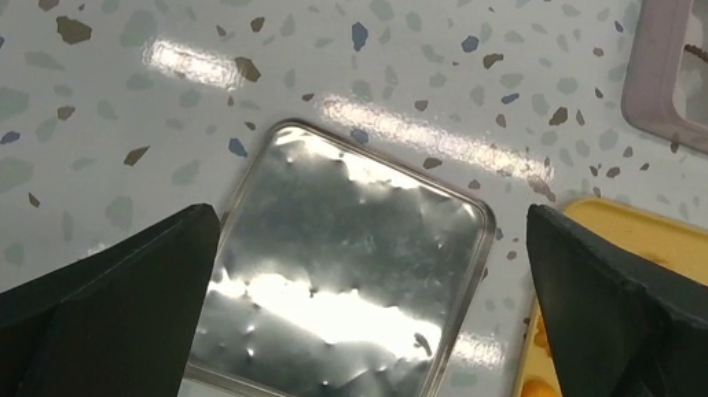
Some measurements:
Seen from the wrist camera, the tray at [352, 257] is offset from the fingertips by 2.5 centimetres to the left.
